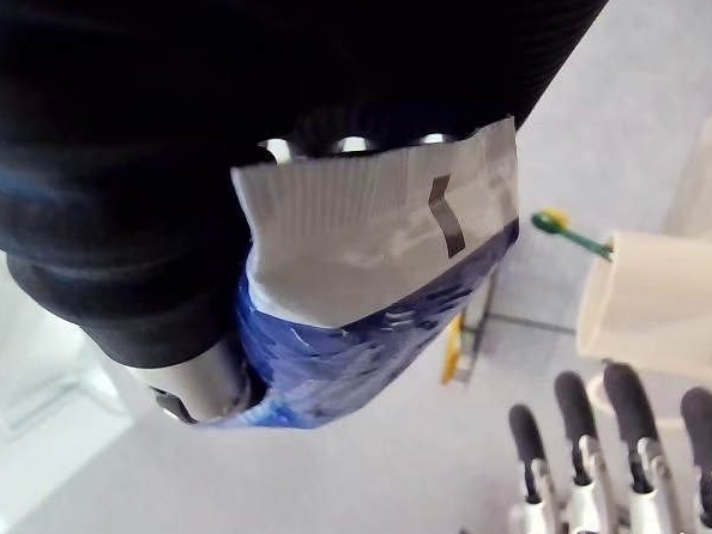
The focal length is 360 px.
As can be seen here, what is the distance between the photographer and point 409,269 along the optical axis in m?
0.061

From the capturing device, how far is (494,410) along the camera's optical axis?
29.00 inches

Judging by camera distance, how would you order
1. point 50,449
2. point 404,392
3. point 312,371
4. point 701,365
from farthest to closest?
point 50,449
point 404,392
point 701,365
point 312,371

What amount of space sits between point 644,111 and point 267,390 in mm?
530

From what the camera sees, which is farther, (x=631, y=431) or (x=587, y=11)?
(x=631, y=431)

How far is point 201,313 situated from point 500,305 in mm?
625

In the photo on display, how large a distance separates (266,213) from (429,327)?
48 millimetres

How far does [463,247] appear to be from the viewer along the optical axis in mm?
68

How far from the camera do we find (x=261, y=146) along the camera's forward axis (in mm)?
50

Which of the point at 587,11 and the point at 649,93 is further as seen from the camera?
the point at 649,93

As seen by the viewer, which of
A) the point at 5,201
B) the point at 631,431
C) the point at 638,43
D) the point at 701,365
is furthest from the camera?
the point at 638,43

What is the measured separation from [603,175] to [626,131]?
5.4 centimetres

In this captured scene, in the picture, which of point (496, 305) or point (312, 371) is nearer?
point (312, 371)

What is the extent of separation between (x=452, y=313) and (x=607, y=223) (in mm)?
507

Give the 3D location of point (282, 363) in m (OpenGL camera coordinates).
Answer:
(-0.012, -0.016, -0.060)

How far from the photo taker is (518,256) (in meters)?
0.563

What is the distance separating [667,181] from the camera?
432 millimetres

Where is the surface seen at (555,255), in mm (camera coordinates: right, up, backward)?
(297, 17, -535)

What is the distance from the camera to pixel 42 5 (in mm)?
30

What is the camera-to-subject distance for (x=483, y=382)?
717 millimetres

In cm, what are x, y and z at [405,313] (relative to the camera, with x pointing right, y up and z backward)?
(0.9, -0.8, -6.2)

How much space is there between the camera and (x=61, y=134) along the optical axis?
3.6cm

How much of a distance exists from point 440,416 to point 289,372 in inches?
33.13
